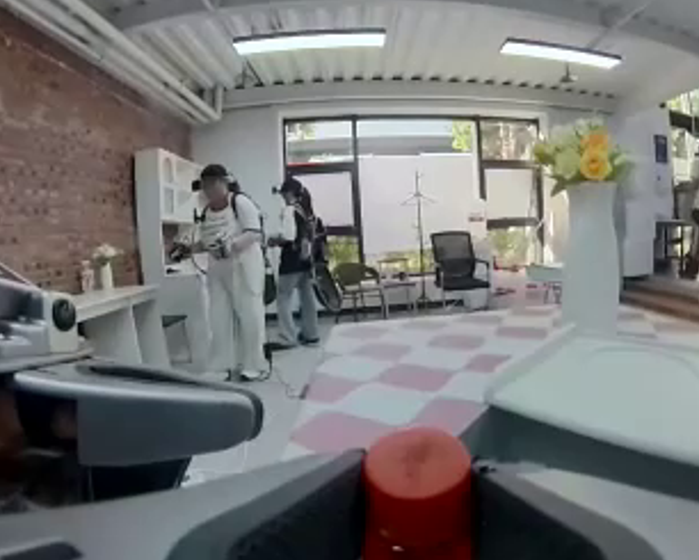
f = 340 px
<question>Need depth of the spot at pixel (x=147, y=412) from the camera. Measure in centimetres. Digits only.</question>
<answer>12.4</answer>
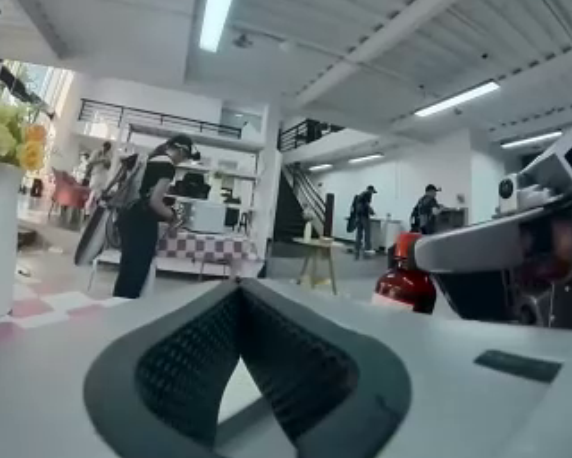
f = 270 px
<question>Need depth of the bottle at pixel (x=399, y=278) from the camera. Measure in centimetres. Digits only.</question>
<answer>20.6</answer>
